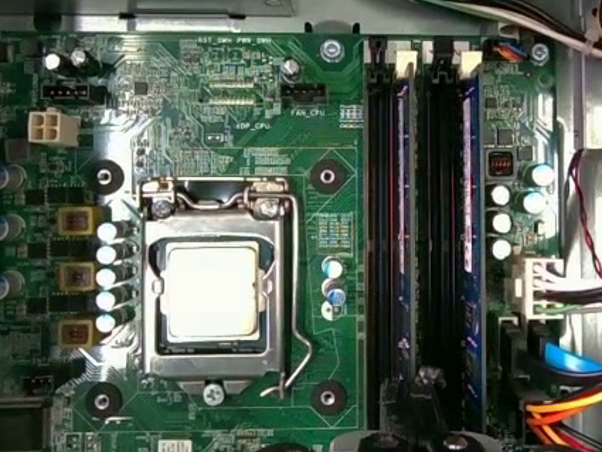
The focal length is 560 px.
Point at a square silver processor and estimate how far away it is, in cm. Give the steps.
Location: (213, 278)
Edge pixels: (210, 243), (212, 341)
Span in pixels = sqrt((212 - 210)**2 + (341 - 243)**2) = 98 px
Real span ~ 3.2 cm
Distance = focal length * real span / span in pixels = 560 * 3.2 / 98 = 18.3 cm
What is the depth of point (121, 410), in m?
0.187
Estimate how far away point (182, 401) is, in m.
0.188
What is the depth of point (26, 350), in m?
0.186
